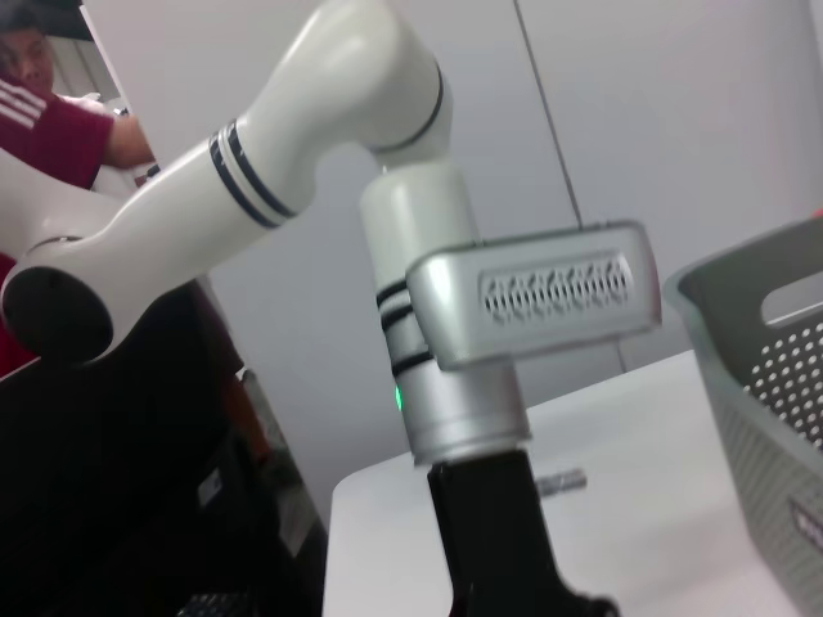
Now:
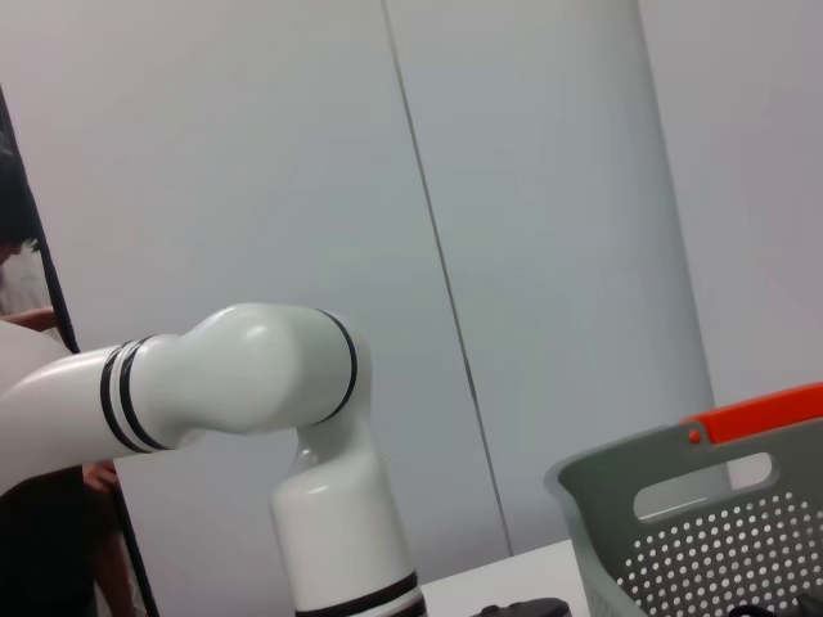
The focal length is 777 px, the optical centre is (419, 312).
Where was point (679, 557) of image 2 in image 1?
[811, 360]
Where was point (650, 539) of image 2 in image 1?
[779, 343]
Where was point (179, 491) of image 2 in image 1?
[291, 328]
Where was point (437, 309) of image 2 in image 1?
[533, 120]
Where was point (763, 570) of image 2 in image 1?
out of view
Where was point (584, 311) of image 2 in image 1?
[698, 106]
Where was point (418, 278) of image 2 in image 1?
[510, 88]
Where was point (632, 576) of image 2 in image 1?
[759, 383]
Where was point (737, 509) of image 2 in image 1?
out of view
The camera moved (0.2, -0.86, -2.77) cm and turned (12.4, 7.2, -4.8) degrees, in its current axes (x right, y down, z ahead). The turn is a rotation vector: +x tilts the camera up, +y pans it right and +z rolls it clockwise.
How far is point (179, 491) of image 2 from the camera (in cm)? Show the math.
In image 1: (291, 328)
Lens distortion: small
With the camera's turn undone = (291, 328) rotated by (-12.4, -7.2, 4.8) degrees = (174, 487)
Disparity in x = 174 - 179 = -5 px, too small to triangulate
Estimated depth: about 85.1 cm
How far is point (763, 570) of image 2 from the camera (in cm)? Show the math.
In image 1: out of view, so can't triangulate
Estimated depth: about 57.3 cm
